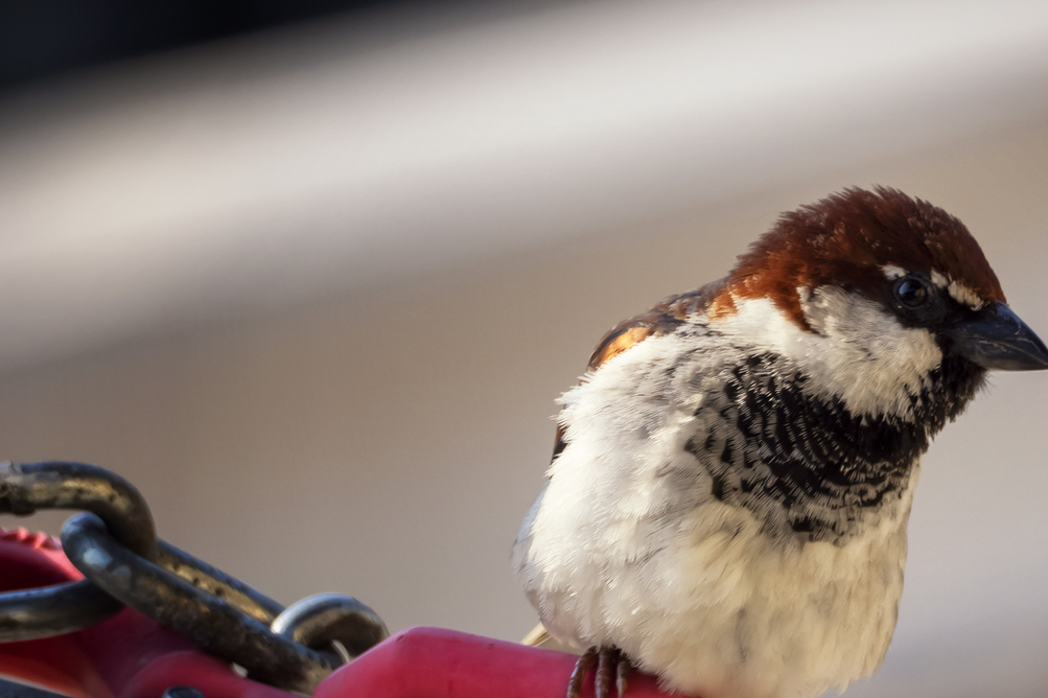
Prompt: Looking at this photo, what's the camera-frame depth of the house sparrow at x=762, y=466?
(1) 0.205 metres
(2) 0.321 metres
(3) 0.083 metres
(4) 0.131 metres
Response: 2

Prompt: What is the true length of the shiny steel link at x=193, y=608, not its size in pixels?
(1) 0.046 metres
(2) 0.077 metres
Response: 1

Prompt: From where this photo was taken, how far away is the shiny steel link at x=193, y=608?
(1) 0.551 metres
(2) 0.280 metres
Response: 2

